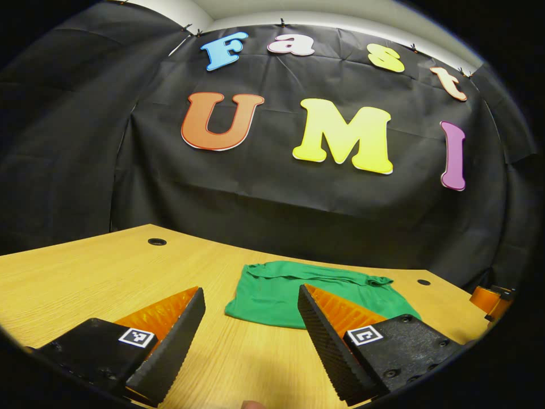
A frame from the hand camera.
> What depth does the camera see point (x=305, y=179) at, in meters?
0.537 m
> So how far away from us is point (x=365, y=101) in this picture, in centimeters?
48.7 cm
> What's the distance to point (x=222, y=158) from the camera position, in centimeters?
54.0 cm
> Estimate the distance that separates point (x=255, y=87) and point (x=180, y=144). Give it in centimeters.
36.2 cm
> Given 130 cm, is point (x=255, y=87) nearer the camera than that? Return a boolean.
True
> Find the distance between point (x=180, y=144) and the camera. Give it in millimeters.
530 mm
